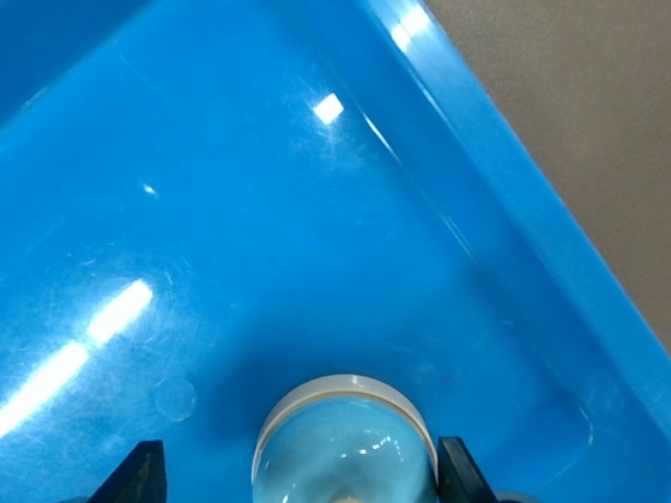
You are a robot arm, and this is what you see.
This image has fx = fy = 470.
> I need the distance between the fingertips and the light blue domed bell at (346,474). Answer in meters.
I'd put it at 0.033 metres.
